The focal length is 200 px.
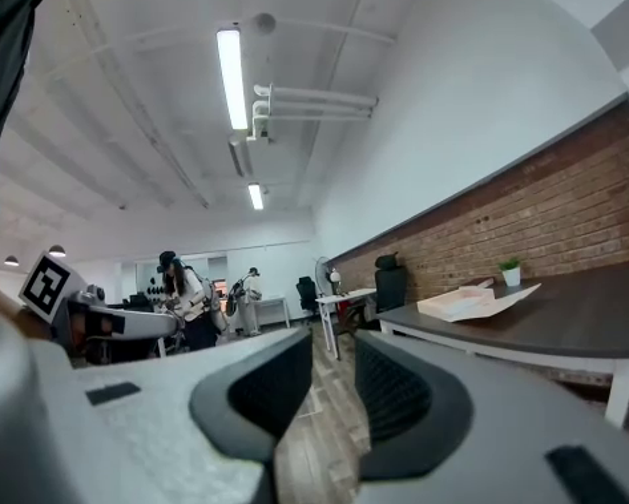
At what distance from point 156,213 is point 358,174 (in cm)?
545.3

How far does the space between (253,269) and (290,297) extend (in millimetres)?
1168

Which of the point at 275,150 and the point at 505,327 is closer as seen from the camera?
the point at 505,327

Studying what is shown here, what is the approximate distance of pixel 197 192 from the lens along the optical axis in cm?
421.0

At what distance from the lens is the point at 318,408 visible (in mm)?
1439

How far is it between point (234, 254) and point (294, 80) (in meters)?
4.186

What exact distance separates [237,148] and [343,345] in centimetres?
315.0

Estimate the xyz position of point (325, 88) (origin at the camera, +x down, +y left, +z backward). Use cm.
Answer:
(-192.8, -8.2, -194.3)

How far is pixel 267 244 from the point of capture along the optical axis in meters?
5.249

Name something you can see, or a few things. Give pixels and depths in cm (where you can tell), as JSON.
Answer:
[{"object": "box", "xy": [480, 301], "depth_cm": 79.5}, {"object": "table", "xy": [587, 323]}]

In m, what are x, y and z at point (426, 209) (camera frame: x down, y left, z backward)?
(-0.349, -0.932, -1.500)

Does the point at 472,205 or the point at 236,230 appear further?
the point at 236,230

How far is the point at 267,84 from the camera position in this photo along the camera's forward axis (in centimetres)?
193.9

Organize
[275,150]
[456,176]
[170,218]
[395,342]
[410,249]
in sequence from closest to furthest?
[395,342], [456,176], [410,249], [275,150], [170,218]

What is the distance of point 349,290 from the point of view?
13.460 feet

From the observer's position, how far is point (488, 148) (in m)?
0.842

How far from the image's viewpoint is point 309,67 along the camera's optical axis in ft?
5.776

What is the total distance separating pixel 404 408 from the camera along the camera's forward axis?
0.212 ft
